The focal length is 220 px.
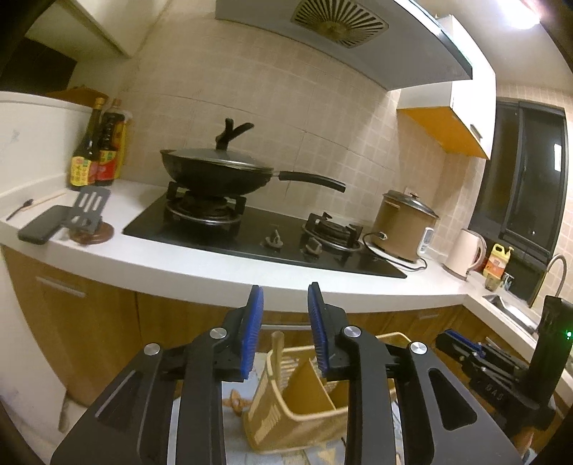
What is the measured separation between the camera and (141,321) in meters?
0.32

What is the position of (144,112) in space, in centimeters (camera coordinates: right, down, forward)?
(-54.8, -47.9, 61.7)

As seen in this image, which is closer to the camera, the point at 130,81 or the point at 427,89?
the point at 130,81

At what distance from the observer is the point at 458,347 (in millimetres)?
143

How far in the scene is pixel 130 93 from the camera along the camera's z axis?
560mm

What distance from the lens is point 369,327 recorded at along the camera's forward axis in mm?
502

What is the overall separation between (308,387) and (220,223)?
0.43 meters

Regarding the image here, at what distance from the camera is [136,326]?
1.031ft

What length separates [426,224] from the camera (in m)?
0.74

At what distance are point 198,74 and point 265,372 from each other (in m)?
0.93

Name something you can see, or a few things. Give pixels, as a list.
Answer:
- small spoon (24, 205)
- slotted spatula (91, 206)

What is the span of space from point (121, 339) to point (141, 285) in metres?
0.17

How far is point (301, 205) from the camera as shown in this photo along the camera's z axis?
0.96 m

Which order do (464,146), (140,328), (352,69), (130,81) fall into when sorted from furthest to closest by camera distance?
(464,146)
(352,69)
(130,81)
(140,328)

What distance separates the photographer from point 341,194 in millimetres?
991

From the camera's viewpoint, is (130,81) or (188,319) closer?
(188,319)

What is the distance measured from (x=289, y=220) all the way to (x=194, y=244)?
444 millimetres

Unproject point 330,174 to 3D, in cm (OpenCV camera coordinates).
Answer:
(19.5, -28.0, 94.0)
